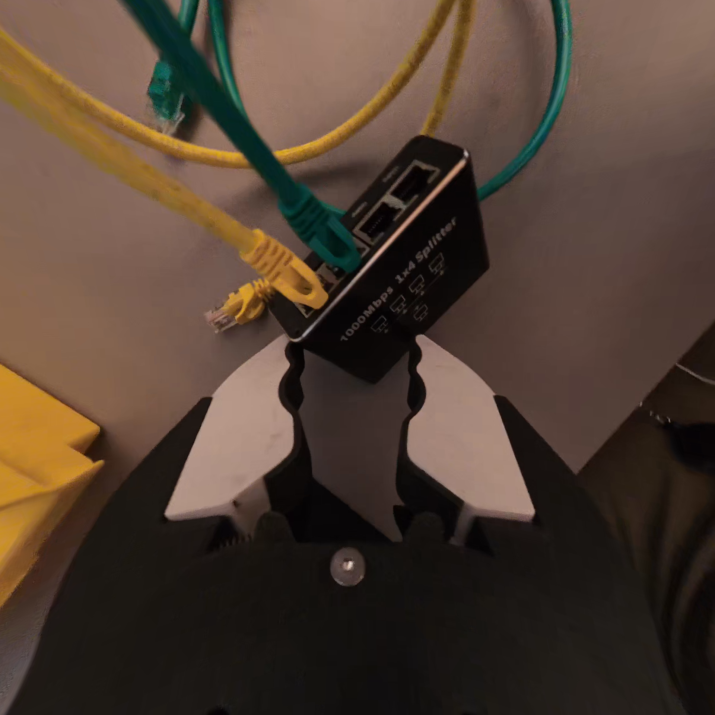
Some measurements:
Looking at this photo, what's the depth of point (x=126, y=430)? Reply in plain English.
From the lens, point (x=126, y=430) is about 16.6 cm away.
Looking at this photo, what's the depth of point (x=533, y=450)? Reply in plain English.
From the lens, point (x=533, y=450) is about 7.5 cm away.
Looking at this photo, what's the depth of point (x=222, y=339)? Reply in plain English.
From the lens, point (x=222, y=339) is about 16.2 cm away.
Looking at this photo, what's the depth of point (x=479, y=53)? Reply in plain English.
From the lens, point (x=479, y=53) is about 14.8 cm away.
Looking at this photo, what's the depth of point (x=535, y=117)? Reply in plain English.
From the lens, point (x=535, y=117) is about 15.5 cm away.
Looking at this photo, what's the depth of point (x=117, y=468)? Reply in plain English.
From the lens, point (x=117, y=468) is about 16.9 cm away.
